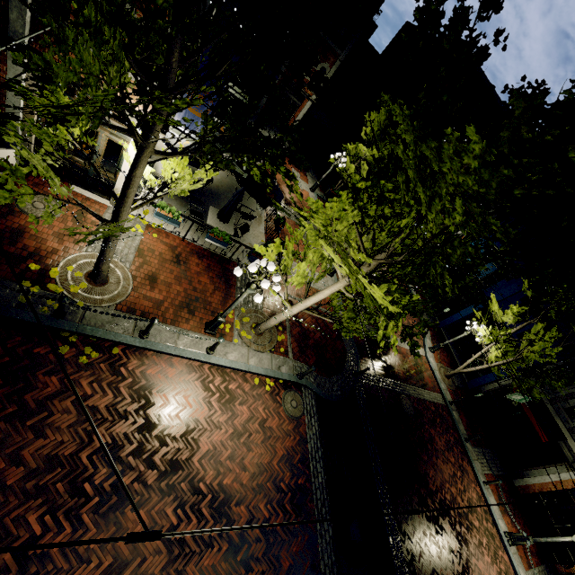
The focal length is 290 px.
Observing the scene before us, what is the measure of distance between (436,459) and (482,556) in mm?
3621

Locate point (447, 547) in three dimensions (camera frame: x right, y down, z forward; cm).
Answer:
(614, 997, 1102)

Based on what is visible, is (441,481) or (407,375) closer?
(441,481)

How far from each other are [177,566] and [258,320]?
23.0 ft

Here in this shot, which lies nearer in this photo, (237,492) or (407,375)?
(237,492)

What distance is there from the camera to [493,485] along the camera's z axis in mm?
15273

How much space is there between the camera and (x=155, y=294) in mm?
9125

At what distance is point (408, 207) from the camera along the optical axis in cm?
514

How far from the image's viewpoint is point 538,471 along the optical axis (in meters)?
16.4

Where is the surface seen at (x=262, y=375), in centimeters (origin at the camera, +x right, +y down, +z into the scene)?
(-86, 305, 1000)

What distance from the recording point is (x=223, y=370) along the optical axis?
364 inches

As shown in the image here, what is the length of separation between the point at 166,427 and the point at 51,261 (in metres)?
5.38

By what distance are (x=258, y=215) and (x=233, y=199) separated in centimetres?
453

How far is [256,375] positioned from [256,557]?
4.59 metres

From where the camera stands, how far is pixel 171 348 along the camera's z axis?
8.42 meters

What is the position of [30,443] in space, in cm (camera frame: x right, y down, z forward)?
(-511, 310, 571)

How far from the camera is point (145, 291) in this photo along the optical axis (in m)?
8.94

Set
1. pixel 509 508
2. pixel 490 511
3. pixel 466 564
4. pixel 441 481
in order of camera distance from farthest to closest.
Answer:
1. pixel 509 508
2. pixel 490 511
3. pixel 441 481
4. pixel 466 564

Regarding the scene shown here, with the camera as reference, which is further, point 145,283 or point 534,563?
point 534,563

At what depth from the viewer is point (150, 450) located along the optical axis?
6.87 metres

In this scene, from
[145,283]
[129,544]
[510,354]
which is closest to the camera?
[129,544]

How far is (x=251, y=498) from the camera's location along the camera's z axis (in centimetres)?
767

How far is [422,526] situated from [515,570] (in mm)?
6191
